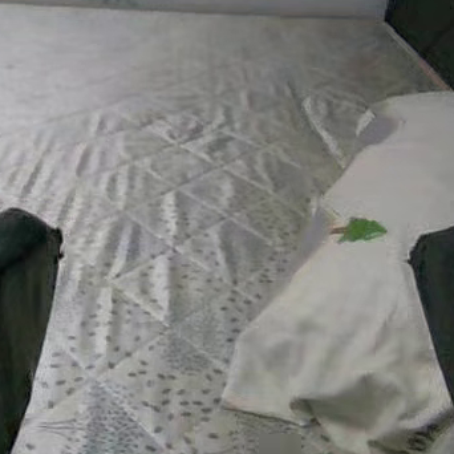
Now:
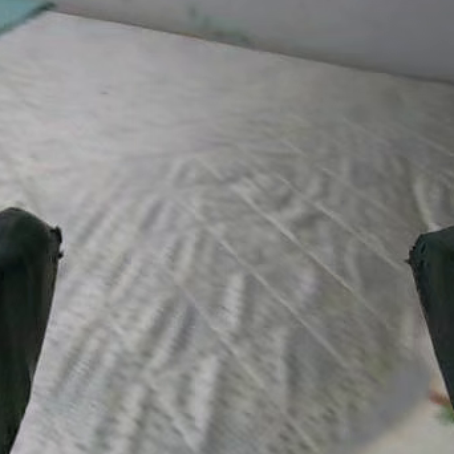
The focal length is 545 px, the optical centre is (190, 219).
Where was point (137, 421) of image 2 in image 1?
[112, 312]
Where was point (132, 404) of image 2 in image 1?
[104, 301]
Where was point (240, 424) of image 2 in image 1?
[195, 297]
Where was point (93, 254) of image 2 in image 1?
[40, 199]
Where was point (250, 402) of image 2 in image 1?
[199, 281]
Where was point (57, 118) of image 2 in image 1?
out of view
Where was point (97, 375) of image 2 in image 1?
[69, 286]
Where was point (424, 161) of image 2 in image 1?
[306, 82]
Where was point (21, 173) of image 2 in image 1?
out of view
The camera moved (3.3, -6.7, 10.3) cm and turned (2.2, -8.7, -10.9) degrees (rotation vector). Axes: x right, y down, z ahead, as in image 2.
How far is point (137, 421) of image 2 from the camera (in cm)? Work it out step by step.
Same point in image 1: (112, 312)
Lens distortion: small
Corrected for the turn = (112, 312) rotated by (-2.2, 8.7, 10.9) degrees = (177, 324)
Parallax in y = 324 - 421 = -97 px
Pixels from centre = 324 - 219 = 105 px
Depth = (focal length * move down - pixels from centre * move ahead) / parallax = (545 * (-6.7) - 105 * 10.3) / (-97) = (-3651.5 - 1081.5) / (-97) = -4733 / (-97) = 48.8 cm
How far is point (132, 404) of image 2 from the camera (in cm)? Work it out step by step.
Same point in image 1: (104, 301)
Lens distortion: small
Corrected for the turn = (104, 301) rotated by (-2.2, 8.7, 10.9) degrees = (171, 311)
Parallax in y = 311 - 404 = -93 px
Pixels from centre = 311 - 219 = 92 px
Depth = (focal length * move down - pixels from centre * move ahead) / parallax = (545 * (-6.7) - 92 * 10.3) / (-93) = (-3651.5 - 947.6) / (-93) = -4599.1 / (-93) = 49.5 cm
